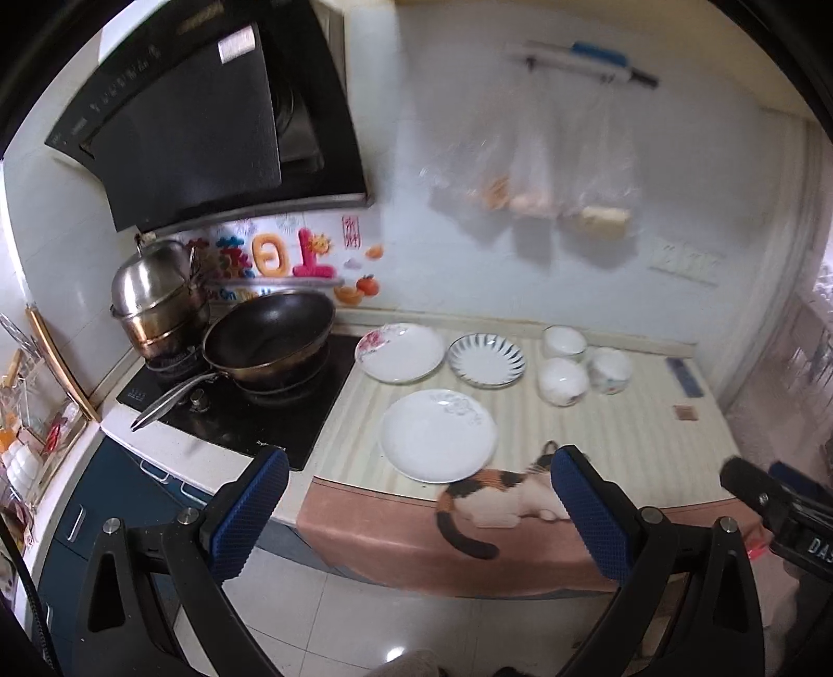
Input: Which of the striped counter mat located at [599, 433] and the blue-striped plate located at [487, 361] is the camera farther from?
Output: the blue-striped plate
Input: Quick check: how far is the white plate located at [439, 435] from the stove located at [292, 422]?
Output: Best guess: 30.5 cm.
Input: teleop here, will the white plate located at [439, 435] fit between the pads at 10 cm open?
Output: no
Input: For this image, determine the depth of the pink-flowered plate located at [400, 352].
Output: About 79.4 cm from the camera.
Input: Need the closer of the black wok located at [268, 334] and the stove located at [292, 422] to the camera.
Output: I'd say the stove.
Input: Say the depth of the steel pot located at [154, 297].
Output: It's 58.0 cm away.
